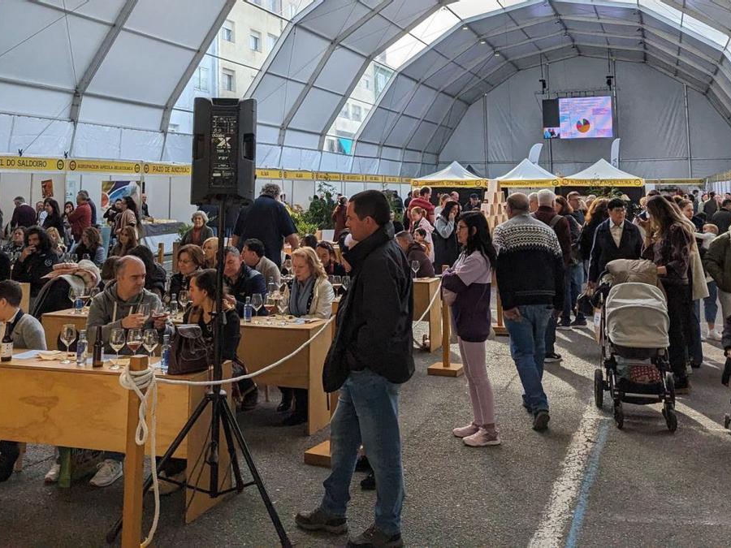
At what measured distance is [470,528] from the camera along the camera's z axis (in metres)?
3.04

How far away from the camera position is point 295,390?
477 cm

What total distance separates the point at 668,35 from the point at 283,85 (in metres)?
13.0

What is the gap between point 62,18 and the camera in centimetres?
1197

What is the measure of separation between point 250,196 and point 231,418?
1.19m

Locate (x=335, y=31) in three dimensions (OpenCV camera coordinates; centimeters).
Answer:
(-86, -703, 1853)

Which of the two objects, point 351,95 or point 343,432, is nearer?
point 343,432

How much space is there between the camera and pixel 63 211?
39.6 feet

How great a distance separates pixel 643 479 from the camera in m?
3.58

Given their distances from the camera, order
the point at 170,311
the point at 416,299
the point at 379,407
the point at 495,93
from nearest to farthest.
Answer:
the point at 379,407 < the point at 170,311 < the point at 416,299 < the point at 495,93

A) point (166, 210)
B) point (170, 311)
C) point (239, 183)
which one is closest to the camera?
point (239, 183)

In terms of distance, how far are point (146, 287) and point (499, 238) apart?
2864 mm

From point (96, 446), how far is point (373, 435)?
1351 mm

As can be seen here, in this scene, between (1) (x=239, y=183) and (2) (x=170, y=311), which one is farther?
(2) (x=170, y=311)

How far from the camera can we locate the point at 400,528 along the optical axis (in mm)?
2872

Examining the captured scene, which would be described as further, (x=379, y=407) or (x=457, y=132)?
(x=457, y=132)

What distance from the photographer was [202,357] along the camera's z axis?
10.4ft

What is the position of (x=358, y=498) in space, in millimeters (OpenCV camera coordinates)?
(-37, 1197, 3406)

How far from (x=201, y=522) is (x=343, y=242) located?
5.53m

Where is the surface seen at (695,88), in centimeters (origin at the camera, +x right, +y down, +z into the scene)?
(1438, -807, 2795)

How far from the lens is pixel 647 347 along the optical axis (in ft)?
14.4

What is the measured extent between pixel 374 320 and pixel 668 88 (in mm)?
30060

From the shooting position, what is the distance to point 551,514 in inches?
125
